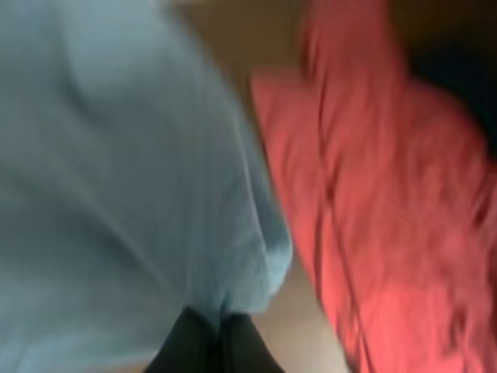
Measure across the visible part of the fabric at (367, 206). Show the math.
Actual size: about 25.8 cm
Edges: (294, 238), (487, 156)
Size in pixels = sqrt((487 - 294)^2 + (238 - 156)^2) = 210 px
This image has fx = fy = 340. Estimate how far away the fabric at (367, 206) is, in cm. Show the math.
Distance = focal length * actual size / size in pixels = 340 * 25.8 / 210 = 41.8 cm
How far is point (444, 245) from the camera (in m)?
0.404
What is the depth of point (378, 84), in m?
0.427
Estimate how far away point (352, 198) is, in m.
0.421
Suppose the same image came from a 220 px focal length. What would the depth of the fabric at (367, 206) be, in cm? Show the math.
Distance = focal length * actual size / size in pixels = 220 * 25.8 / 210 = 27.0 cm
